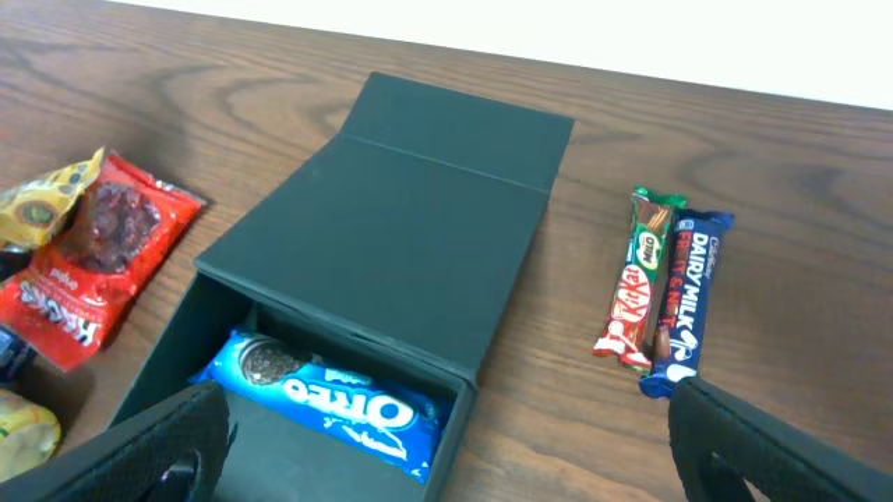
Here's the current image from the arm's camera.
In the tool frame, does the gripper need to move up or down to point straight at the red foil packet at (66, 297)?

Shift down.

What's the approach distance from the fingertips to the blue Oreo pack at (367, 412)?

About 15.0 cm.

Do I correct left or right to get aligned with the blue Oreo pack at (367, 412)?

left

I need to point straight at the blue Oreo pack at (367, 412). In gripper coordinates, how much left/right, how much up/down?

The gripper should go 4.9 cm left and 14.6 cm down.

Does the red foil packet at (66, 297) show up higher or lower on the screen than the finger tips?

In the picture, the red foil packet at (66, 297) appears higher than the finger tips.

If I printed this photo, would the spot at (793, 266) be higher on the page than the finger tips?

Yes.

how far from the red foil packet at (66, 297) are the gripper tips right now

40.9 cm from the fingertips.

